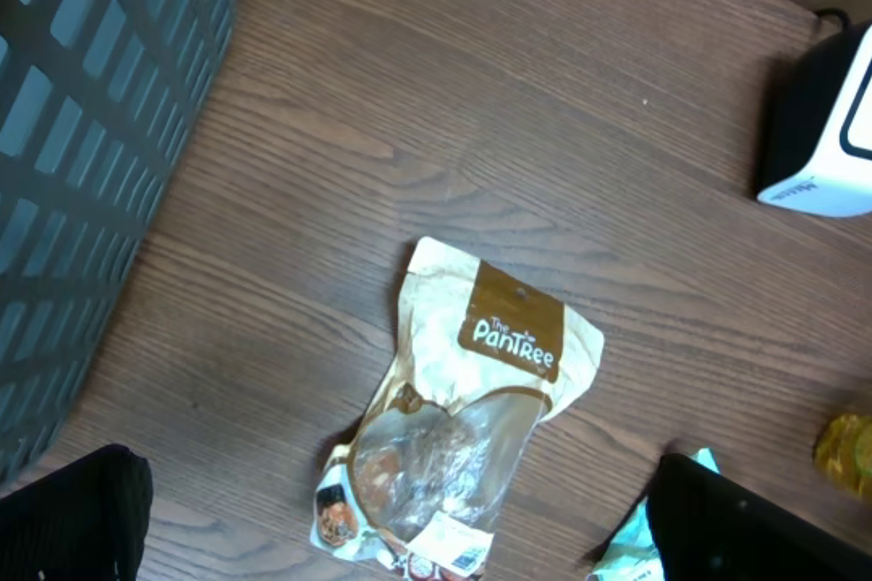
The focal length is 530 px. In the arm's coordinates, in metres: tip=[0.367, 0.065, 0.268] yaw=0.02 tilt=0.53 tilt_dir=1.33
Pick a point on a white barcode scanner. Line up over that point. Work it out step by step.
White barcode scanner: at (837, 151)
Spot straight below the gripper: (333, 360)
Gap right in the picture ≈ 0.333 m
Gap up in the picture ≈ 0.146 m
Picture right, in the arm's axes = (cos(yaw), sin(yaw)) = (cos(0.02), sin(0.02)) = (1.000, 0.020)
Picture up, in the arm's axes = (-sin(yaw), cos(yaw)) = (-0.020, 1.000)
Move = gap right × picture right + gap up × picture up = 0.333 × (1.000, 0.020) + 0.146 × (-0.020, 1.000) = (0.330, 0.153) m
New position = tip + move = (0.367, 0.065) + (0.330, 0.153) = (0.697, 0.218) m
Length of the move = √(0.330² + 0.153²) = 0.364 m
Lined up already (within 0.02 m)? 0.364 ≥ 0.02, so no
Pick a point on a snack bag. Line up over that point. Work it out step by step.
Snack bag: at (499, 351)
Spot straight below the gripper: (333, 360)
Gap right in the picture ≈ 0.101 m
Gap up in the picture ≈ 0.009 m
Picture right, in the arm's axes = (cos(yaw), sin(yaw)) = (cos(0.02), sin(0.02)) = (1.000, 0.020)
Picture up, in the arm's axes = (-sin(yaw), cos(yaw)) = (-0.020, 1.000)
Move = gap right × picture right + gap up × picture up = 0.101 × (1.000, 0.020) + 0.009 × (-0.020, 1.000) = (0.101, 0.011) m
New position = tip + move = (0.367, 0.065) + (0.101, 0.011) = (0.468, 0.076) m
Length of the move = √(0.101² + 0.011²) = 0.102 m
Lined up already (within 0.02 m)? 0.102 ≥ 0.02, so no
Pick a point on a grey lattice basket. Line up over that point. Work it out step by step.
Grey lattice basket: at (39, 102)
Spot straight below the gripper: (333, 360)
Gap right in the picture ≈ -0.101 m
Gap up in the picture ≈ 0.096 m
Picture right, in the arm's axes = (cos(yaw), sin(yaw)) = (cos(0.02), sin(0.02)) = (1.000, 0.020)
Picture up, in the arm's axes = (-sin(yaw), cos(yaw)) = (-0.020, 1.000)
Move = gap right × picture right + gap up × picture up = -0.101 × (1.000, 0.020) + 0.096 × (-0.020, 1.000) = (-0.103, 0.094) m
New position = tip + move = (0.367, 0.065) + (-0.103, 0.094) = (0.264, 0.159) m
Length of the move = √((-0.103)² + 0.094²) = 0.139 m
Lined up already (within 0.02 m)? 0.139 ≥ 0.02, so no
